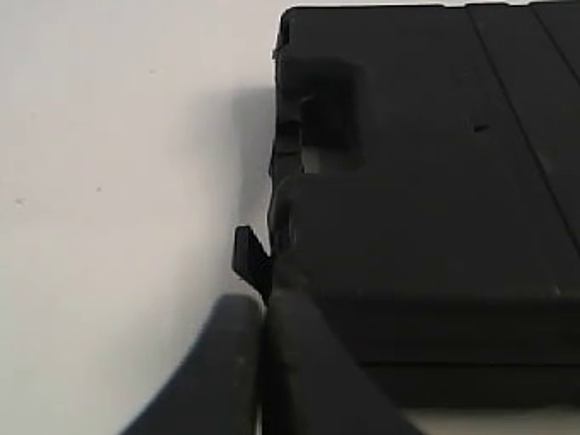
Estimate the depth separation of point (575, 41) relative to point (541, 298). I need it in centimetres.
Roughly 16.2 cm.
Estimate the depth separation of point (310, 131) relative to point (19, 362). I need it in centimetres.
Roughly 11.0 cm.
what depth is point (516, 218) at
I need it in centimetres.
Roughly 33.5 cm.
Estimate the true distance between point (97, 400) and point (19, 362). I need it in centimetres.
Roughly 4.2 cm.
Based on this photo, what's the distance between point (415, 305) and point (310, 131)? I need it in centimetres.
Roughly 18.6 cm.
